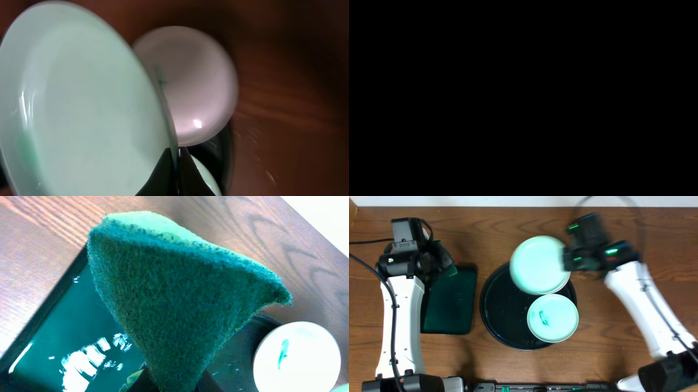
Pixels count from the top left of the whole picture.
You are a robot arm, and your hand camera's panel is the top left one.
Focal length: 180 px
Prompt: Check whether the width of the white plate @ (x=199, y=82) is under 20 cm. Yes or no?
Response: yes

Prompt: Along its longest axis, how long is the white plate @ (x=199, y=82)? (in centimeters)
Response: 19.3 cm

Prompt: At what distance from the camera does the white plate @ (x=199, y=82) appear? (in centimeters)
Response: 28.8 cm

